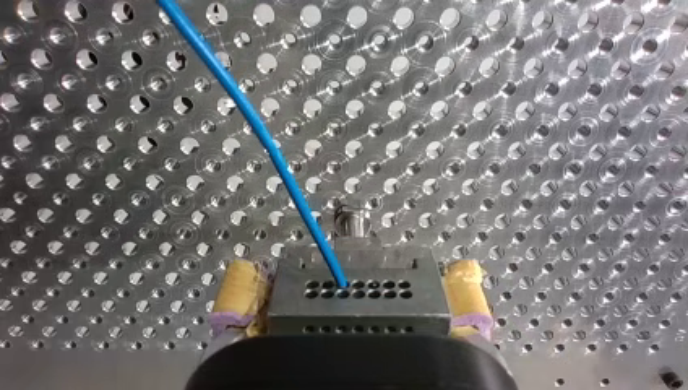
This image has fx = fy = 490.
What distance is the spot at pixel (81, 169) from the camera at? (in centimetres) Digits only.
24.2
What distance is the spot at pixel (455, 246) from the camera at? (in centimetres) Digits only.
26.6
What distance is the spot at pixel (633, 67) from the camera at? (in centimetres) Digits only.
22.1
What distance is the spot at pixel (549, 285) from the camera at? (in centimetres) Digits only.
28.0
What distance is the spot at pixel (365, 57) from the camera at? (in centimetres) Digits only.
21.7
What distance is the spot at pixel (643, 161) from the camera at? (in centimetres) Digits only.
24.4
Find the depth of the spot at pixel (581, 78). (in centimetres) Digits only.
22.4
